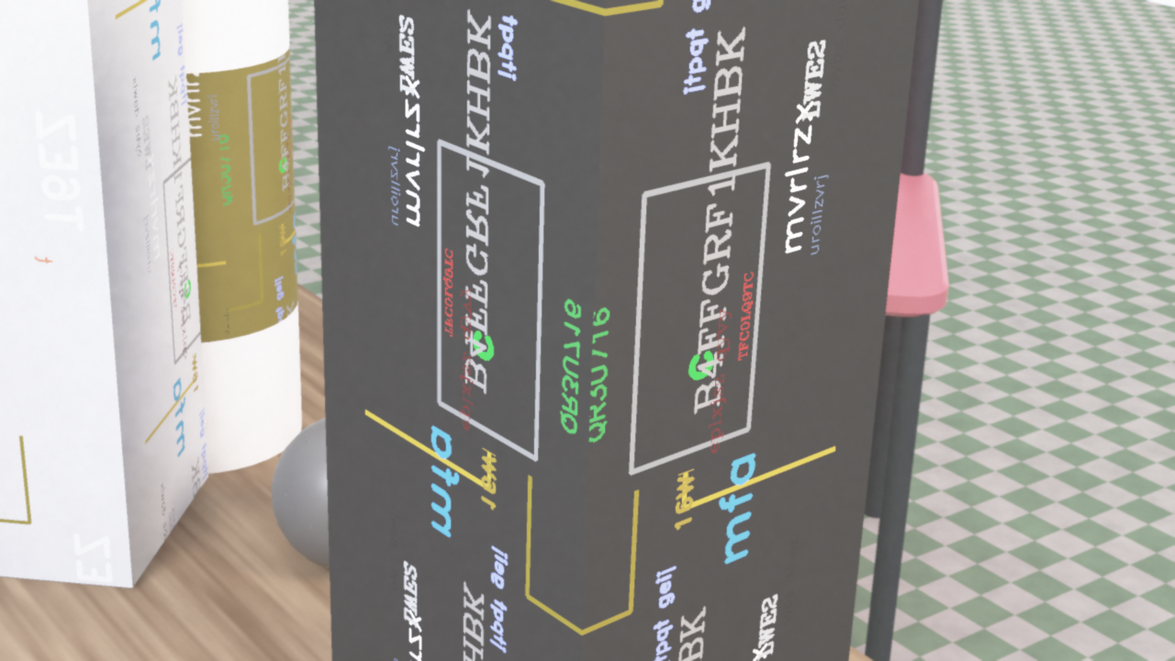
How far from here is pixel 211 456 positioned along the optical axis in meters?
0.490

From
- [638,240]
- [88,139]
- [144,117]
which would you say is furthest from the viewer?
[144,117]

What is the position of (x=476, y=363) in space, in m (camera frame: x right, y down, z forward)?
(-0.017, 0.005, 0.276)

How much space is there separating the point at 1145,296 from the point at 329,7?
114.68 inches

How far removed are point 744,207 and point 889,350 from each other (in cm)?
192.9

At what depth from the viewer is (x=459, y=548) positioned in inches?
11.50

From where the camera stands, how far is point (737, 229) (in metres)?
0.264

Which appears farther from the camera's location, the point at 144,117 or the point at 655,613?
the point at 144,117

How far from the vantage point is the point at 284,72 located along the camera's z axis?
18.58 inches

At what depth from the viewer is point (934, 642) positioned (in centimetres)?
198.2

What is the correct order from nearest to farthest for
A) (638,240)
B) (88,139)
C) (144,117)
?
(638,240) → (88,139) → (144,117)

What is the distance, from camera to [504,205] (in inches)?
10.25

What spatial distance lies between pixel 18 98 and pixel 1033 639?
1774 mm

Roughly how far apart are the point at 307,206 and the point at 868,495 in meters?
1.468

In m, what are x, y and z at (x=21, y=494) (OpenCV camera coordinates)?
(-0.138, 0.040, 0.426)

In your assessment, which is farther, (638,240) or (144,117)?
(144,117)

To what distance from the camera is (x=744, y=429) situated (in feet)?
0.921

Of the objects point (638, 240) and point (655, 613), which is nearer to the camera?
point (638, 240)

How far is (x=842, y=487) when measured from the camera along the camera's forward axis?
0.304 m

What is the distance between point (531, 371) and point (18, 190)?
0.597ft

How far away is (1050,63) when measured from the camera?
4.580 m

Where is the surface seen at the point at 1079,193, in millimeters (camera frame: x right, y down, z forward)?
(1001, -279, 3553)

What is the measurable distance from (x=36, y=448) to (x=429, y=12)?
8.10 inches
